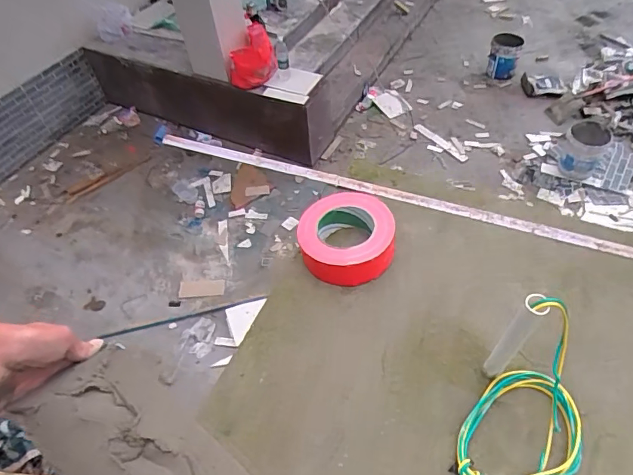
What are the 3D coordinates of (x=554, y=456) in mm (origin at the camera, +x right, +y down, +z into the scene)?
(243, 224, 460)

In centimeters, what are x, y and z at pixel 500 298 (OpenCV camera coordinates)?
(23.9, 8.0, 58.8)

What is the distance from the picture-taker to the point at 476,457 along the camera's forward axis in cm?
47.8

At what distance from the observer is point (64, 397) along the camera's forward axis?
49.0cm

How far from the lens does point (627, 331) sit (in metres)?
0.551

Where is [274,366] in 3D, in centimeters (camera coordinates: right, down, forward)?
(-4.9, 15.4, 55.9)

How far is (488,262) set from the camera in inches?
24.78

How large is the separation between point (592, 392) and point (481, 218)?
272 mm

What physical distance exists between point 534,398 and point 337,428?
8.80 inches

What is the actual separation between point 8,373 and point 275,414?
0.887ft

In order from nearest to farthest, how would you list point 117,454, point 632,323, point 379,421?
point 117,454 < point 379,421 < point 632,323

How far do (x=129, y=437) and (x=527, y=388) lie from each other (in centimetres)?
42.2

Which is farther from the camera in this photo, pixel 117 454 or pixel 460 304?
pixel 460 304

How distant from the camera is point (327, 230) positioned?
67.8cm

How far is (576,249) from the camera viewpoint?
0.633 meters

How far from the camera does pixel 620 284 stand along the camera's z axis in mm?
590

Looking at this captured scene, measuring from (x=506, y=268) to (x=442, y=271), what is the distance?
89 mm

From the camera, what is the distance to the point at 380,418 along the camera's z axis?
1.665 feet

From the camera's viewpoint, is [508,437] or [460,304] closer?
[508,437]

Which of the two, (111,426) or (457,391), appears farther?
(457,391)

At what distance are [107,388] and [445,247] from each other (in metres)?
0.452

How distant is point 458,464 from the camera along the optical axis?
46.4 cm

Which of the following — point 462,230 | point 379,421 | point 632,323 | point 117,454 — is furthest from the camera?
point 462,230
